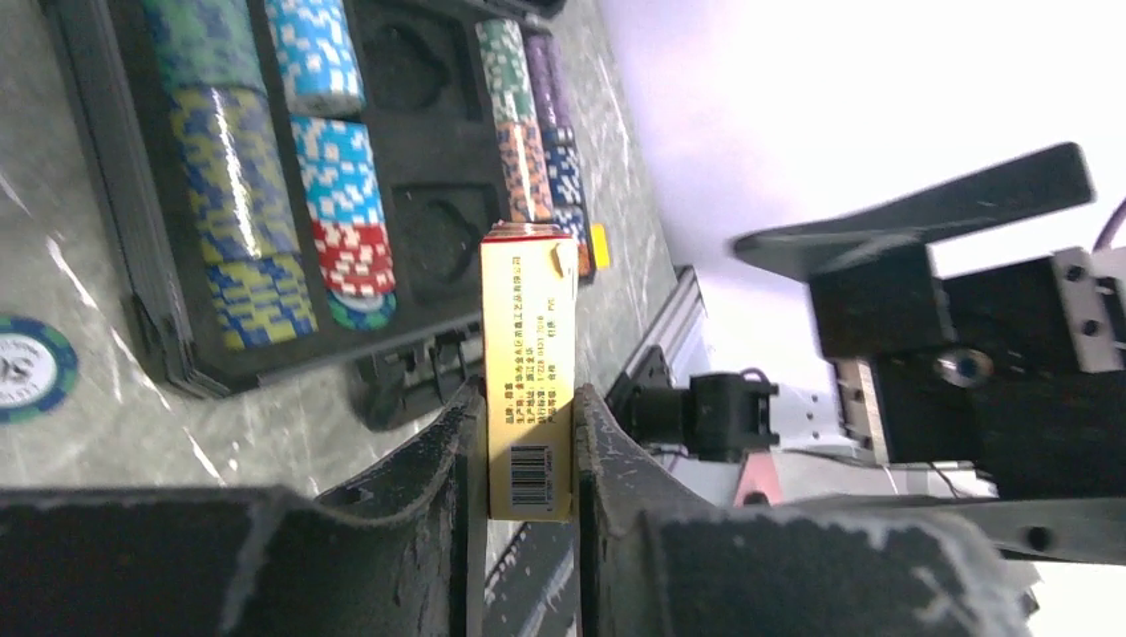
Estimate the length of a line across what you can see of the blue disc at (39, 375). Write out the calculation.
Real size ≈ 3.6 cm
Edges: (39, 321), (39, 414)
Apparent size = 414 - 321 = 93 px
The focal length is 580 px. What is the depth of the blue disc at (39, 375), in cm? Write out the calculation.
Distance = focal length × real size / apparent size = 580 × 3.6 / 93 = 22.5 cm
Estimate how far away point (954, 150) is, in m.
0.623
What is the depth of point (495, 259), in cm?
11.9
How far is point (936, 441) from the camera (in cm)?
22.7
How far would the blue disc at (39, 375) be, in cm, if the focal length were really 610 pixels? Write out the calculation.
Distance = focal length × real size / apparent size = 610 × 3.6 / 93 = 23.6 cm
